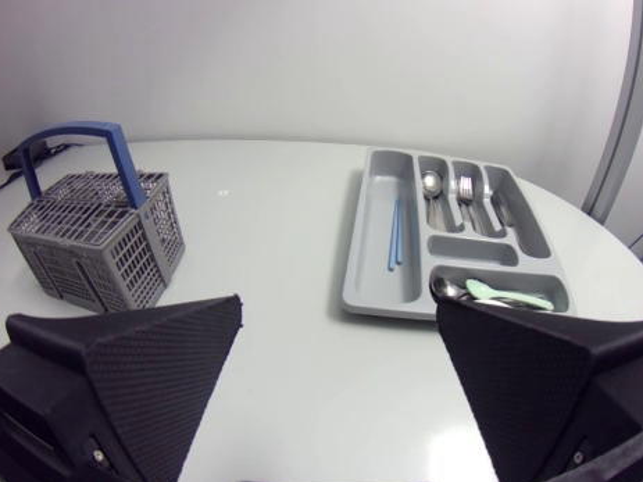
From the viewpoint of this photo, pixel (213,25) is 58.3cm away.
Pixel (231,429) and pixel (403,56) are 72.2cm apart.
In the real scene, pixel (589,86) and pixel (296,459) are separated by 96.8cm, point to point.
Ranking pixel (589,86) and pixel (420,472) by depth, the farther comes out as pixel (589,86).
